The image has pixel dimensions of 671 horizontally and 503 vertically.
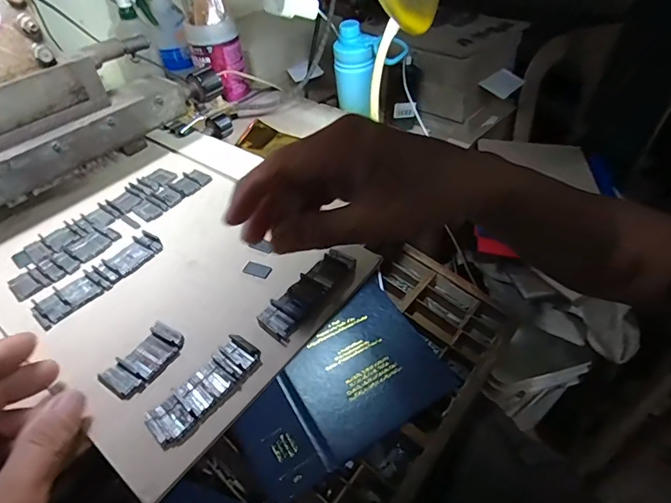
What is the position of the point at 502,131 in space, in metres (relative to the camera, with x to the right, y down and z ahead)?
(0.383, -0.275, 0.932)

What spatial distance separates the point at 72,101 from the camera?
33.9 centimetres

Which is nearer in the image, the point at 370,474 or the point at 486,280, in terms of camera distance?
the point at 370,474

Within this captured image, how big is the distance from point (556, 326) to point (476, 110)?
1.495 ft

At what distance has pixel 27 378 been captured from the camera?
0.225 meters

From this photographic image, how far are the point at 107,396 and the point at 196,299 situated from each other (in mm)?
81

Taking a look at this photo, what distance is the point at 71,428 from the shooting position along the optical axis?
0.208 m

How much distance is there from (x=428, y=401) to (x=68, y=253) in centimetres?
47.0

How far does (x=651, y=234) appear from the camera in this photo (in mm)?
310

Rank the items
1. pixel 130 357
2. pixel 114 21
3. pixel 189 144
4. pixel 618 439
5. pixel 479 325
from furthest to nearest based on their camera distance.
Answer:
pixel 618 439 > pixel 114 21 > pixel 479 325 > pixel 189 144 > pixel 130 357

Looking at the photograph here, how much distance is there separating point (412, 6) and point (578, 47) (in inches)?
27.89

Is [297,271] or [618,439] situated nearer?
[297,271]

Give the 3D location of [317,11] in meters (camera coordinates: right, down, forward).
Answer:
(-0.028, -0.363, 0.616)

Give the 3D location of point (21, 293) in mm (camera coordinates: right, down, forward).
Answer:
(-229, 31, 297)

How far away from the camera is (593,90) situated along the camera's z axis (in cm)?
105.5

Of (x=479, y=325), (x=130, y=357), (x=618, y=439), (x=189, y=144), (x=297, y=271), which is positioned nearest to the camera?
(x=130, y=357)

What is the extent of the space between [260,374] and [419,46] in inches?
30.18

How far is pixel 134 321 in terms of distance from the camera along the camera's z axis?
0.275 meters

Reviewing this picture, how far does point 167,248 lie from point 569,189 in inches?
12.13

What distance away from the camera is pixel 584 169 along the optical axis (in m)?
0.866

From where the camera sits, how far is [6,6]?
0.284 m

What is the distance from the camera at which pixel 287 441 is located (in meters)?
0.510

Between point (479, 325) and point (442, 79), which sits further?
point (442, 79)
